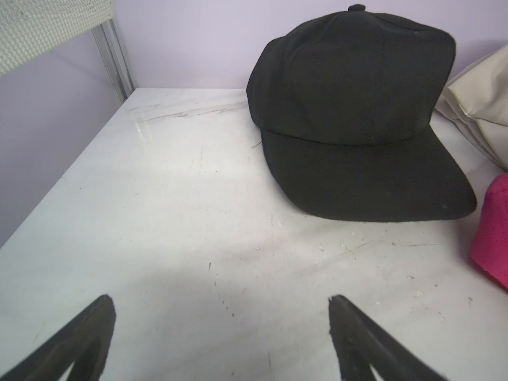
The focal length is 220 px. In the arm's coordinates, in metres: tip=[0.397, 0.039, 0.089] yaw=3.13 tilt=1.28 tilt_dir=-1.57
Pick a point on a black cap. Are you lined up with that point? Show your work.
Black cap: pixel (346, 83)
Going straight down, the gripper lands at: (231, 349)
Offset right in the picture ≈ 0.111 m
Offset up in the picture ≈ 0.163 m
Picture right, in the arm's axes = (cos(yaw), sin(yaw)) = (cos(3.13), sin(3.13)) = (-1.000, 0.012)
Picture up, in the arm's axes = (-sin(yaw), cos(yaw)) = (-0.012, -1.000)
Move = offset right × picture right + offset up × picture up = 0.111 × (-1.000, 0.012) + 0.163 × (-0.012, -1.000) = (-0.113, -0.162) m
Goal = tip + move = (0.397, 0.039) + (-0.113, -0.162) = (0.284, -0.123) m
Distance to move = √((-0.113)² + (-0.162)²) = 0.198 m
Lined up (within 0.02 m)? 0.198 ≥ 0.02, so no
